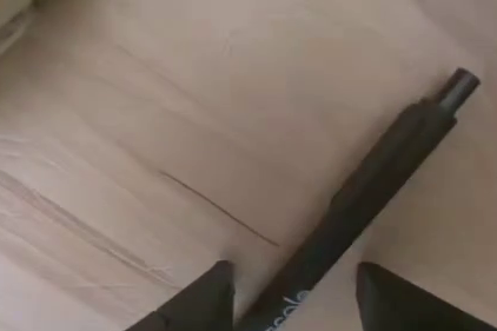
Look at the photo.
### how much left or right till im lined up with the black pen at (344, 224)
0.9 cm right

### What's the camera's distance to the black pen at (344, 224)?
around 9.2 cm

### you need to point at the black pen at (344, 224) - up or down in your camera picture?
up

